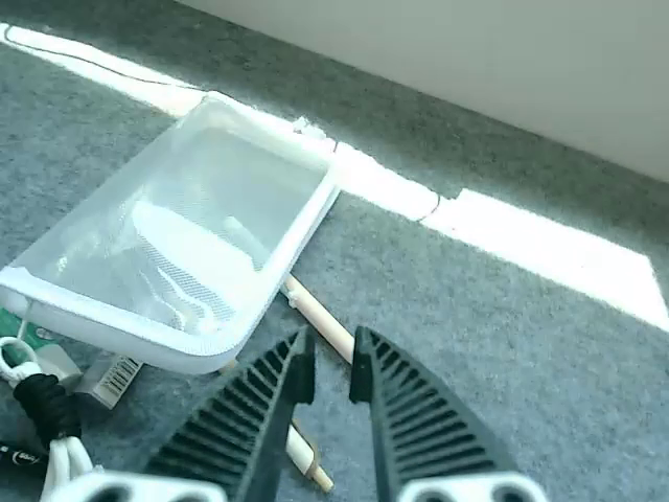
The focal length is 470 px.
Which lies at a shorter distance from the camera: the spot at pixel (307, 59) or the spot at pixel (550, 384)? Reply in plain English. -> The spot at pixel (550, 384) is closer.
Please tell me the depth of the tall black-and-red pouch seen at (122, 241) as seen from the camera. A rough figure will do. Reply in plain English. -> I don't see a tall black-and-red pouch.
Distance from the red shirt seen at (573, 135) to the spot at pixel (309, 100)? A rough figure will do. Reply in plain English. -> I can't tell, because I don't see any red shirt.
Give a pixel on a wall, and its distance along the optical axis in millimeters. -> (502, 64), 439 mm
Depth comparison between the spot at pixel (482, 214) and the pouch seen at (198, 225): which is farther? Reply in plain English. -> The spot at pixel (482, 214) is the more distant one.
